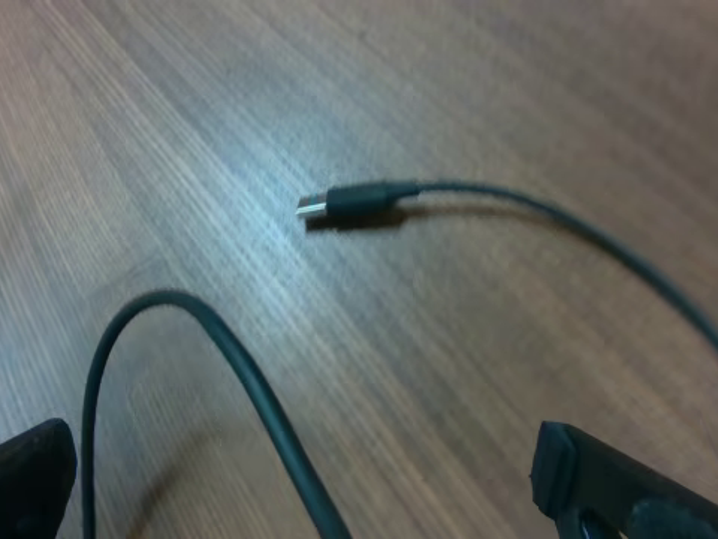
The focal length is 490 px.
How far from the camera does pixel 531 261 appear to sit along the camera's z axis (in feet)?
0.63

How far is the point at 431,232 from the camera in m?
0.20

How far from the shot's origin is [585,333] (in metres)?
0.18

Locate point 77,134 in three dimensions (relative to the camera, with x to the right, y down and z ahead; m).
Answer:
(-0.146, -0.070, 0.237)

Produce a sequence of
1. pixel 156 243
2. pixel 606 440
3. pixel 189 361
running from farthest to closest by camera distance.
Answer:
pixel 156 243, pixel 189 361, pixel 606 440

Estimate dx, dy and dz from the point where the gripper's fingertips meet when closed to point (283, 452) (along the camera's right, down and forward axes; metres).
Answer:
(-0.017, 0.030, 0.075)

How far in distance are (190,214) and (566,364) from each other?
0.16 metres

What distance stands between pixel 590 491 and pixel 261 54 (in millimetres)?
237

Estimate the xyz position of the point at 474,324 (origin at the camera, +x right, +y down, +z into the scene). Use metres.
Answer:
(0.042, 0.020, 0.184)

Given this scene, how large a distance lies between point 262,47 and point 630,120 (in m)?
0.17

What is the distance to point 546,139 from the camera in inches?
8.37

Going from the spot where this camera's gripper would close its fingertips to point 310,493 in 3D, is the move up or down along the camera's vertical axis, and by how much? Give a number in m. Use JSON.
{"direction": "down", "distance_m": 0.041}

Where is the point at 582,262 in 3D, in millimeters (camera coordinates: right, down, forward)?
(83, -3, 190)

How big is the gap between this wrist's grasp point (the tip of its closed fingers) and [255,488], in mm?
88

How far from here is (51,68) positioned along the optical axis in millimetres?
258

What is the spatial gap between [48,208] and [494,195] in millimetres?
205

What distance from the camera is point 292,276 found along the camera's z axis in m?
0.20

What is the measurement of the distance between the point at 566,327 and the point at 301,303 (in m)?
0.10

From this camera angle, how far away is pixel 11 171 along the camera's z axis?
0.759 feet

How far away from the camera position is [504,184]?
0.21m

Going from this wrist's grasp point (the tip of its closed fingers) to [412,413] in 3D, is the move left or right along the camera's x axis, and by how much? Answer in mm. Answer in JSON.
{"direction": "right", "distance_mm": 28}

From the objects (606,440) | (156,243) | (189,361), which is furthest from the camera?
(156,243)

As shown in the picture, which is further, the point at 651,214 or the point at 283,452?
the point at 651,214

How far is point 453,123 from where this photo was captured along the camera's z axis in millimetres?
220

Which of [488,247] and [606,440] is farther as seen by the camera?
[488,247]

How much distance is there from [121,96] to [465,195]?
0.18 m

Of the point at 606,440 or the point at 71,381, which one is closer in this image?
the point at 606,440
